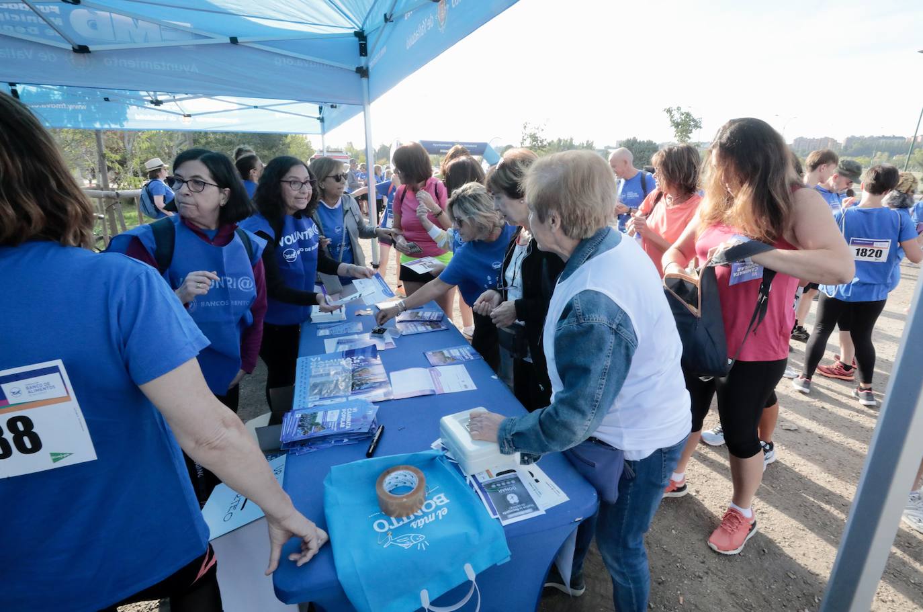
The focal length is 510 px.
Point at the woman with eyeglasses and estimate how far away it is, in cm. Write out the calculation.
Pixel: (209, 273)
Edges: (192, 148), (206, 500)
Size in the image = √((206 − 192)² + (500 − 148)²) = 352 px
Actual size ≈ 119.1 cm
Depth = focal length × actual size / size in the image = 510 × 119.1 / 352 = 172.6 cm
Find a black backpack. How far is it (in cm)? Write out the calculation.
Pixel: (708, 312)
Edges: (690, 374), (737, 244)
Size in the image = √((737 − 690)² + (374 − 244)²) = 138 px
Actual size ≈ 43.3 cm
Depth = focal length × actual size / size in the image = 510 × 43.3 / 138 = 160.0 cm
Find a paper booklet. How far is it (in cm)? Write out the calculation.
Pixel: (328, 426)
Edges: (280, 436), (375, 414)
Size in the image = √((375 − 280)² + (436 − 414)²) = 98 px
Actual size ≈ 27.5 cm
Depth = focal length × actual size / size in the image = 510 × 27.5 / 98 = 143.1 cm
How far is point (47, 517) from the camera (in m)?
0.908
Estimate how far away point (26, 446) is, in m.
0.867
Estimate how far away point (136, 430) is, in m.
0.954
